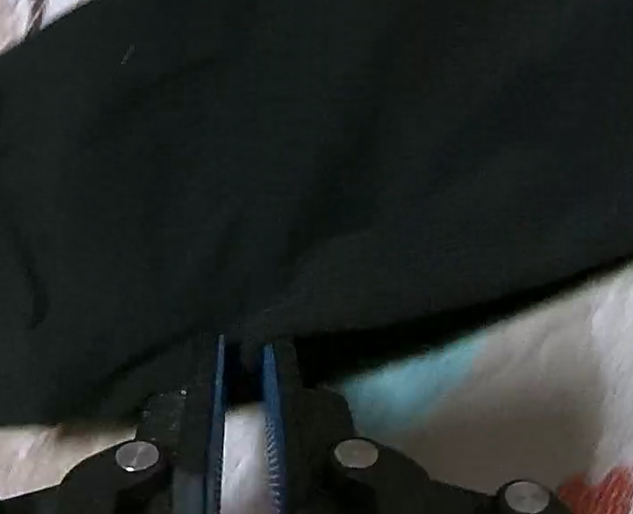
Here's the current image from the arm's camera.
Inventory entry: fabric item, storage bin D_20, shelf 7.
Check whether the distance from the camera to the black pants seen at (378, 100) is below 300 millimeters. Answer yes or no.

yes

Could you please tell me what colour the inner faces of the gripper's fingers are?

Blue

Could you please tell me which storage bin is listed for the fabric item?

The fabric item is listed in storage bin D_20.

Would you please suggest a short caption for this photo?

Gripper reaching the edge of dark fabric

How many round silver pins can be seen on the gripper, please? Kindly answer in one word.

Three

